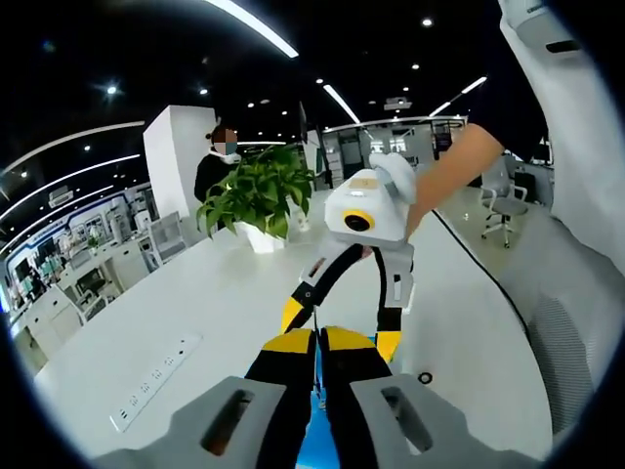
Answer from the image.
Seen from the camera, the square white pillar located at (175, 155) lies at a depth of 237.8 cm.
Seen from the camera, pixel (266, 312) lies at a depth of 39.2 cm.
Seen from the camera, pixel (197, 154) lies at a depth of 276.6 cm.
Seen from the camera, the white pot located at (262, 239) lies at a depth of 66.9 cm.
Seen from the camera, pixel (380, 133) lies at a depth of 484.3 cm.
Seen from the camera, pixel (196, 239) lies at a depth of 276.3 cm.
